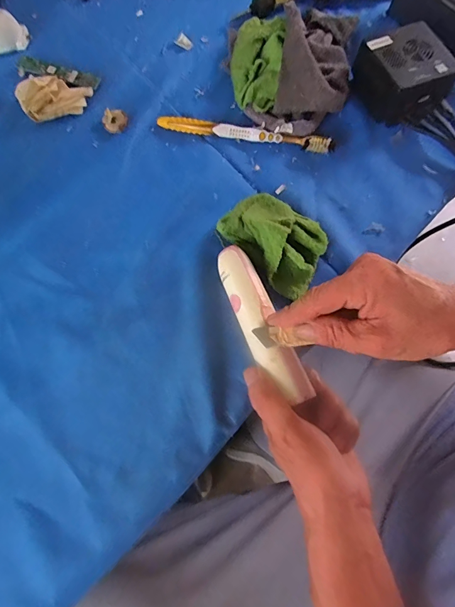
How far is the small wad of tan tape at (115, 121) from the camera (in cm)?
39.9
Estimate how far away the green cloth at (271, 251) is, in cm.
33.5
